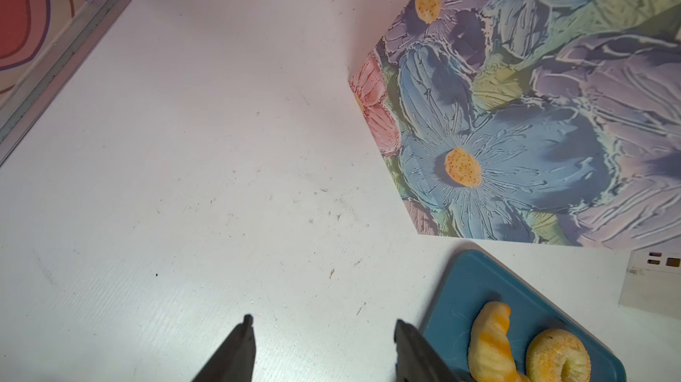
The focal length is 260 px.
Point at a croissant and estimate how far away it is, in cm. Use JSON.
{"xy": [491, 364], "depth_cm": 31.8}
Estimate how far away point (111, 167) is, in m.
0.26
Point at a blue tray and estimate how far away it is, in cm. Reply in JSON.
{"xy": [478, 283], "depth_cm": 36.0}
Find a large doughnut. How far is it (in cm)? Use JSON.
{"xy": [559, 367], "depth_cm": 34.9}
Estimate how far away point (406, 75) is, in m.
0.24
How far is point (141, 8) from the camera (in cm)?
27.8
